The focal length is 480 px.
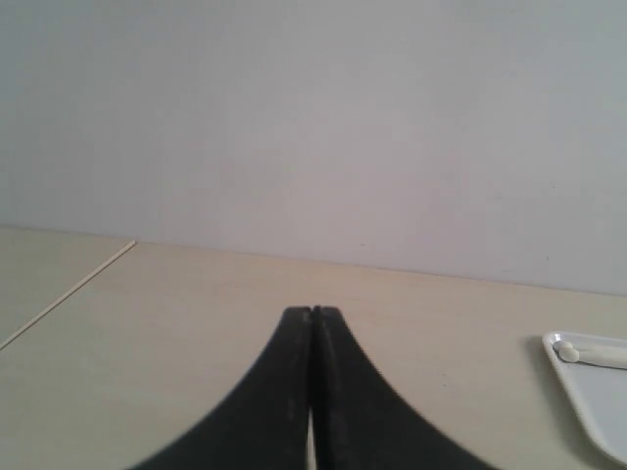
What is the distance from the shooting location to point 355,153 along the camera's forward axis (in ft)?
2.111

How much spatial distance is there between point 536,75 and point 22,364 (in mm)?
631

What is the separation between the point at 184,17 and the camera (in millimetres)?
603

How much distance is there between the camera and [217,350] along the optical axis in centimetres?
50.1

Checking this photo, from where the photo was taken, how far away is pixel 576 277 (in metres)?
0.672

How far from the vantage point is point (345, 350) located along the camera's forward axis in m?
0.094

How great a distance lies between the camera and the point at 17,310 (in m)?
0.553

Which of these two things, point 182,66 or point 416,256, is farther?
point 416,256

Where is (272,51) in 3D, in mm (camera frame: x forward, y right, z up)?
(604, -48, 202)

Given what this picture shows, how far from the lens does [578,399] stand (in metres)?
0.448

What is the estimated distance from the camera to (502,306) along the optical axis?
0.624 metres

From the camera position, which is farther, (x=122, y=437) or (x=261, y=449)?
(x=122, y=437)

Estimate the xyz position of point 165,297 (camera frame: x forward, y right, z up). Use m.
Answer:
(0.597, -0.181, -0.104)

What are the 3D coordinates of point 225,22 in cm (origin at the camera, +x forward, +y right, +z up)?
(59.8, -10.6, 23.6)

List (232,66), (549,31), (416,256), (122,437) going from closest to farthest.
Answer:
(122,437)
(549,31)
(232,66)
(416,256)

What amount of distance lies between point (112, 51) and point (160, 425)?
0.471 metres

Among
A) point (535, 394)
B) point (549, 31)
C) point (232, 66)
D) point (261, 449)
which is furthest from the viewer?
point (232, 66)

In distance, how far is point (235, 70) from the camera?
62.1 centimetres

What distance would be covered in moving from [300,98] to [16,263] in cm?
44.5

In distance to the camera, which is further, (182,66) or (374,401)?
(182,66)

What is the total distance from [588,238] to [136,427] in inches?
23.02

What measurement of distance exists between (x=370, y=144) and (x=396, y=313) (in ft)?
0.722

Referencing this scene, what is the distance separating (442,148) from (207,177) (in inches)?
12.86
